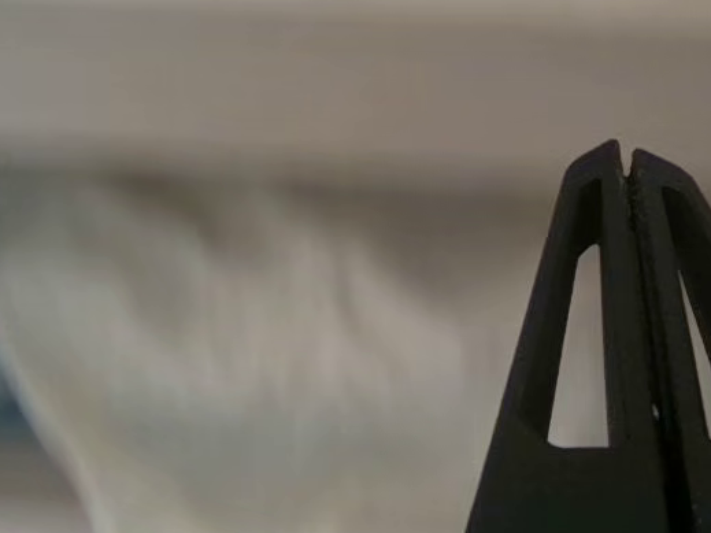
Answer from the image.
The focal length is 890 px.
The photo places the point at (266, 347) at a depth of 75.3cm.
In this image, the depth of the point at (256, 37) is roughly 43.6cm.
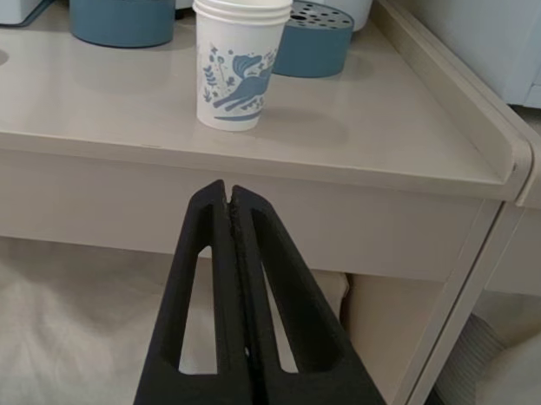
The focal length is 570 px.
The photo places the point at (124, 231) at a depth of 46.3cm.
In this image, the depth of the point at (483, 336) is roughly 77.9cm.
